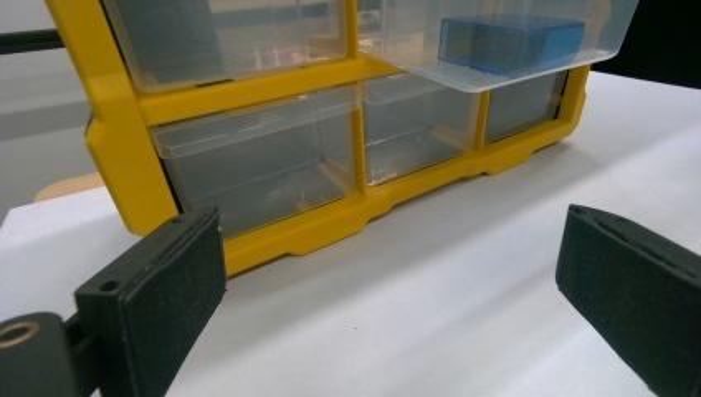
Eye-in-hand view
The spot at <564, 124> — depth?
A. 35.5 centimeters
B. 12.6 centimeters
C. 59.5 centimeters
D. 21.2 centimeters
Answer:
A
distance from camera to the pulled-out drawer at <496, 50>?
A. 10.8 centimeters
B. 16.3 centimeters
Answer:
B
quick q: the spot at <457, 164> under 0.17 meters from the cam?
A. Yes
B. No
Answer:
B
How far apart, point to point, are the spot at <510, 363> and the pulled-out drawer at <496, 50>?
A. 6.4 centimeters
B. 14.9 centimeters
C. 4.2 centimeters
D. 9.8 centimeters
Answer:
B
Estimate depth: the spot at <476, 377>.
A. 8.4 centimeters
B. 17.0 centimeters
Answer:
B
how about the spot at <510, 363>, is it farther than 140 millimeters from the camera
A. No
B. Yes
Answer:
B
